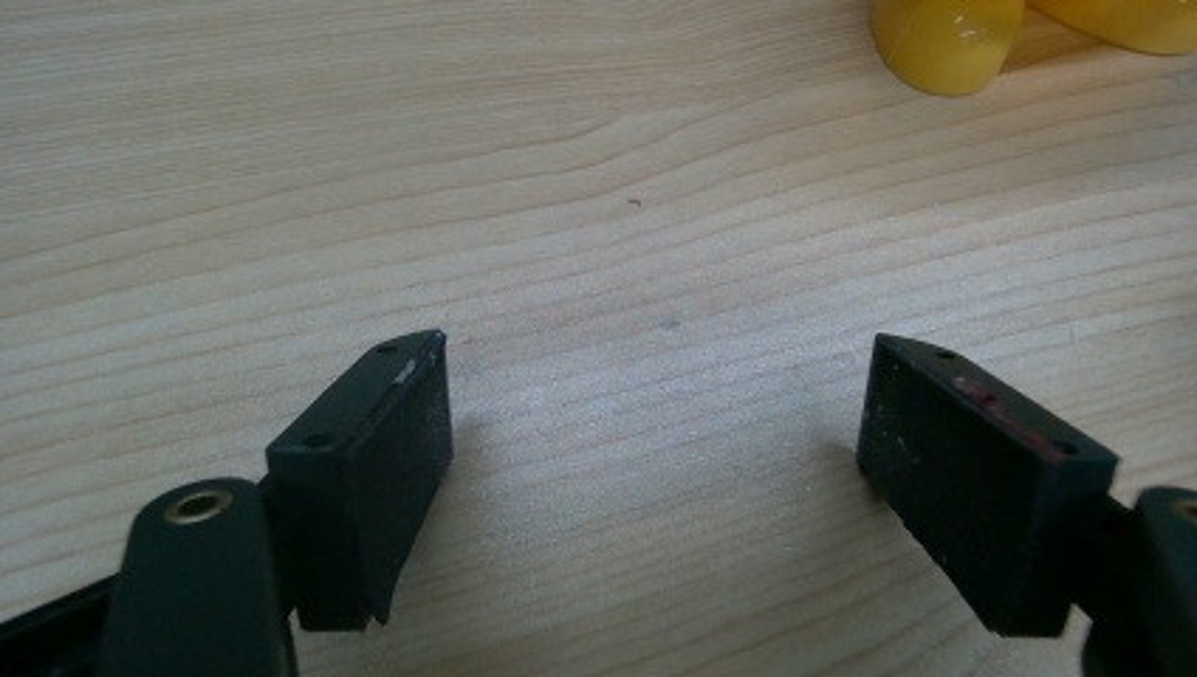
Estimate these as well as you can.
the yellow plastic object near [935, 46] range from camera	143mm
